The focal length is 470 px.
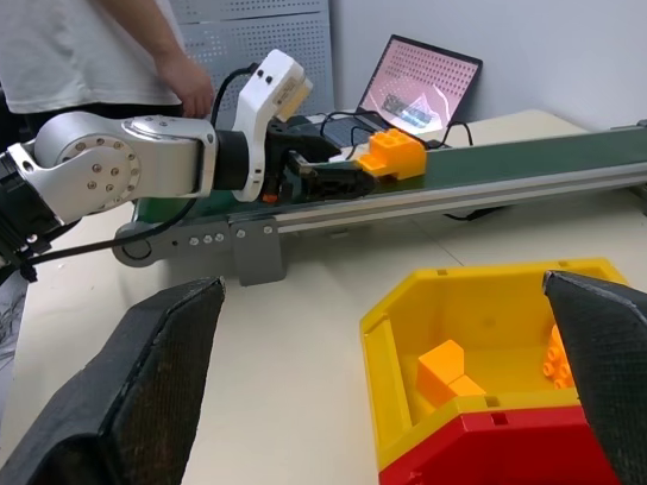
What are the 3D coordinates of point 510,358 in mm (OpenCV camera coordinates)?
(144, 89, 353)

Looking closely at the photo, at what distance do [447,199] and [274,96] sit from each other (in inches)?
7.45

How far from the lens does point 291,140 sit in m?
0.40

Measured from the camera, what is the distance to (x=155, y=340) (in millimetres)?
71

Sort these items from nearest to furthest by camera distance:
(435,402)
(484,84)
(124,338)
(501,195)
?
(124,338)
(435,402)
(501,195)
(484,84)

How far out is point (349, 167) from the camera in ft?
1.31

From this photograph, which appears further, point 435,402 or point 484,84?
point 484,84

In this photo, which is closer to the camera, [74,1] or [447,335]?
[447,335]

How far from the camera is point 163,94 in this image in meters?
0.86

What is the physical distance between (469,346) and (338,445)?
0.417ft

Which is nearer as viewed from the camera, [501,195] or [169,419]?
[169,419]

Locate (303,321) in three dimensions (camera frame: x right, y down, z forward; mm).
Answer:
(-17, 69, 407)

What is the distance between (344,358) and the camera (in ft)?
1.20

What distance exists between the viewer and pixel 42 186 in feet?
0.98

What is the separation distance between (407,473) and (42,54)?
0.87 m

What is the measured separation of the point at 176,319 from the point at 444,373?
26.0 centimetres

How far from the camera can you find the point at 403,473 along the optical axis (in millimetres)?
229

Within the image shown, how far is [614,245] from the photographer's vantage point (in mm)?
480

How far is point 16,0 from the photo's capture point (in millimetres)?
748

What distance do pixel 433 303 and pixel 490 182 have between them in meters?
0.17

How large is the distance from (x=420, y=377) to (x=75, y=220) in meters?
0.26

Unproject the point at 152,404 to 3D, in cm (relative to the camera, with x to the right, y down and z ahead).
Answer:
(-2.4, 2.3, 6.7)

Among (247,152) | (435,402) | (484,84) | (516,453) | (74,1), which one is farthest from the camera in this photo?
(484,84)
